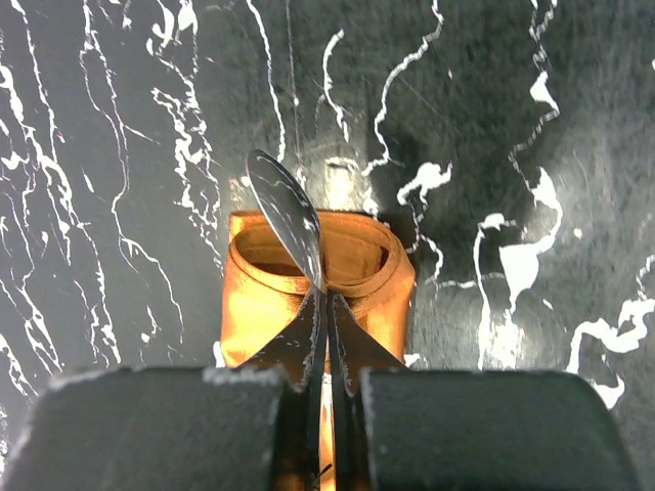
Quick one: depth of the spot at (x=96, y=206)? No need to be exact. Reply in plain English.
Seen from the camera, the spot at (x=96, y=206) lies at a depth of 22 cm.
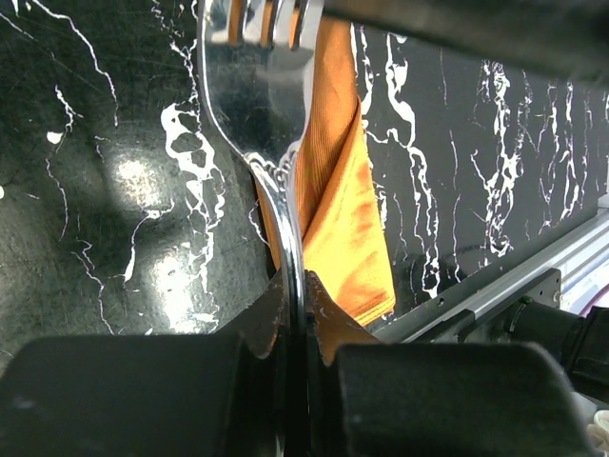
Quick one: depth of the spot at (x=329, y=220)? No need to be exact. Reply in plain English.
Seen from the camera, the spot at (x=329, y=220) lies at a depth of 24 cm.
